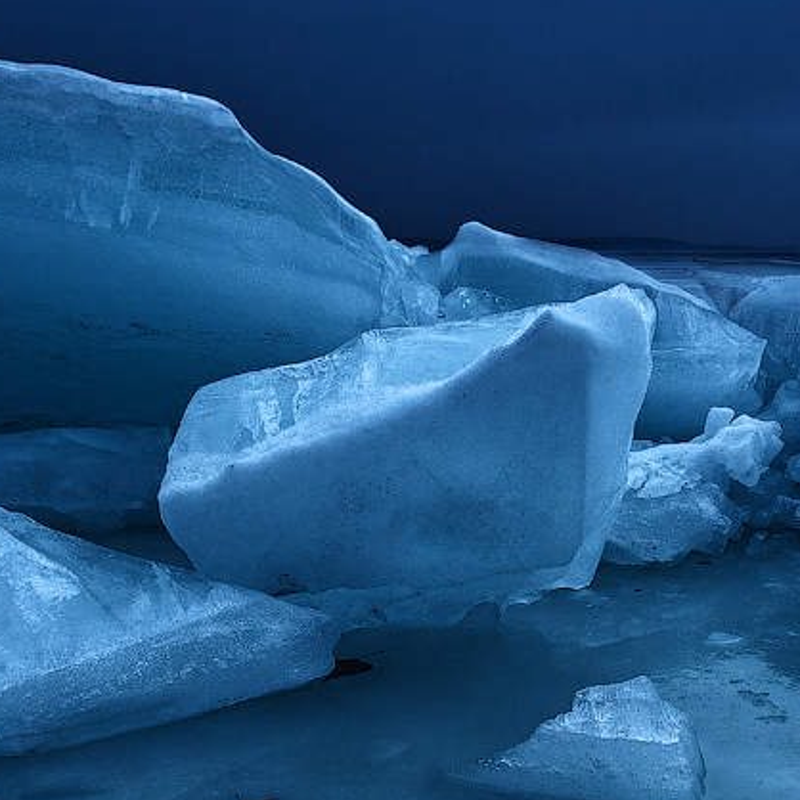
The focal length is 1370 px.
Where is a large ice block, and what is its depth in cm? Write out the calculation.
Position in the image: (420, 462)
Edges: (163, 521), (636, 406)
Apparent size = √((636 - 163)² + (521 - 406)²) = 487 px
Actual size ≈ 62.0 cm
Distance from the camera = focal length · actual size / apparent size = 1370 · 62.0 / 487 = 174.4 cm
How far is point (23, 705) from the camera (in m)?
1.546
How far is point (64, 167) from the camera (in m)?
2.315
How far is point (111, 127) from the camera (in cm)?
233.3
